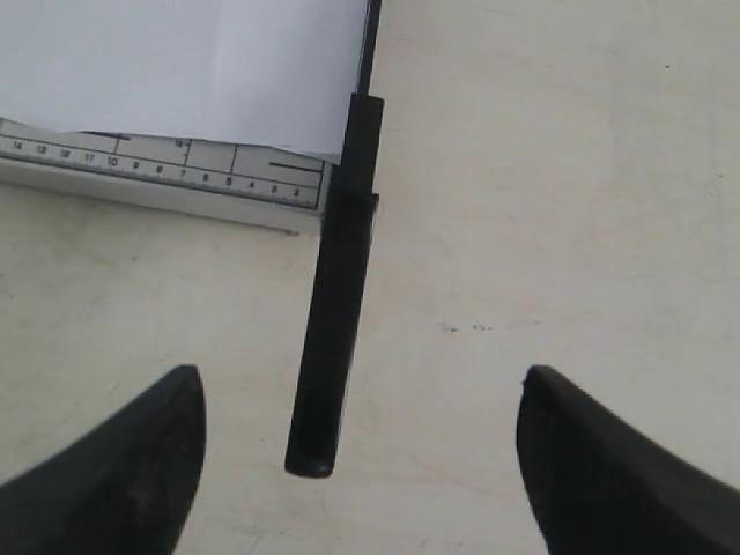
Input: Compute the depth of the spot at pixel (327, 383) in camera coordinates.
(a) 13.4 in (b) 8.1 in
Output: b
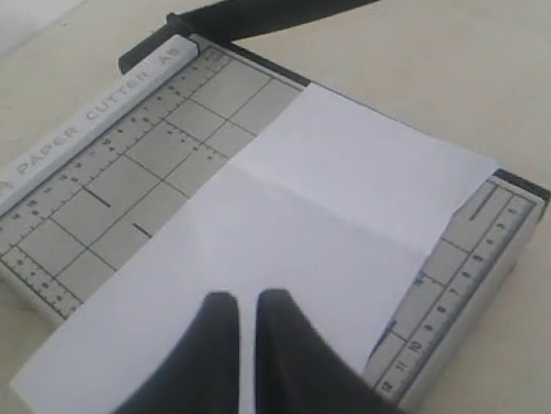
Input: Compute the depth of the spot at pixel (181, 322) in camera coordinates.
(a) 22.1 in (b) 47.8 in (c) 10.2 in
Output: c
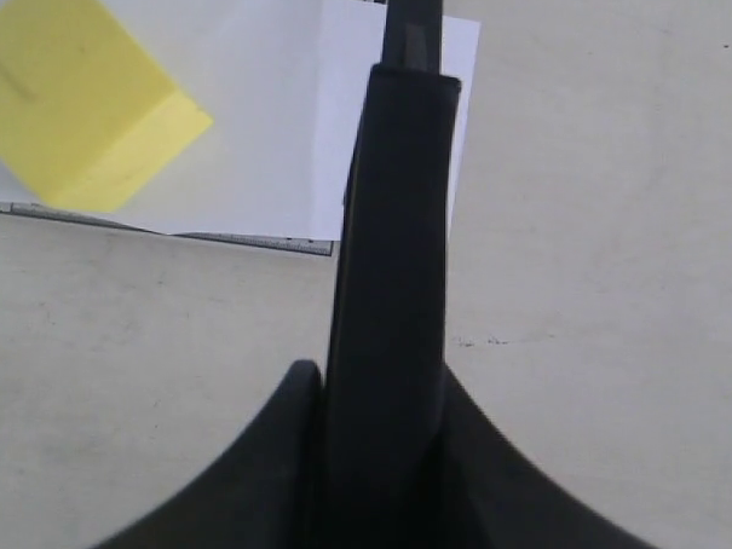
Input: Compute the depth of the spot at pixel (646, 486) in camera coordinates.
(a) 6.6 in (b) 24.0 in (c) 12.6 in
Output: c
